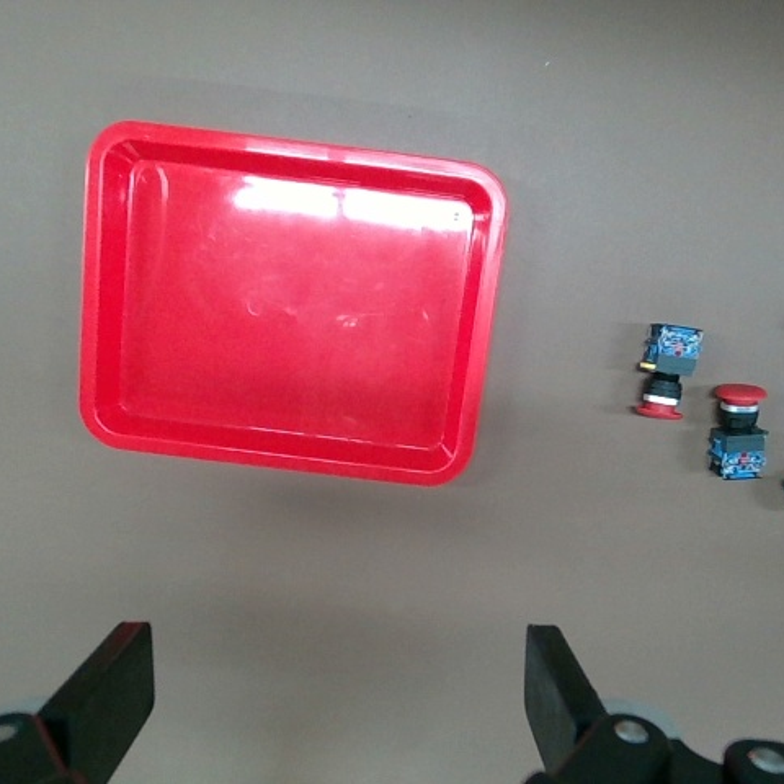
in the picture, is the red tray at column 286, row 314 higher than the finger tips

Yes.

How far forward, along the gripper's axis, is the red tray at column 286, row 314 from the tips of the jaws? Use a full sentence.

To be level with the red tray at column 286, row 314, the gripper must still advance 385 millimetres.

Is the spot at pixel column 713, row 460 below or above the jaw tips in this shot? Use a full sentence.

The spot at pixel column 713, row 460 appears above the jaw tips in the shot.

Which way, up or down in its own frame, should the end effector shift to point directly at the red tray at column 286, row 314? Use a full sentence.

In the gripper's frame, the vertical direction toward the red tray at column 286, row 314 is up.

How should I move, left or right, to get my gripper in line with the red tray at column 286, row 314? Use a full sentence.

With the gripper as reference, the red tray at column 286, row 314 sits to the left.

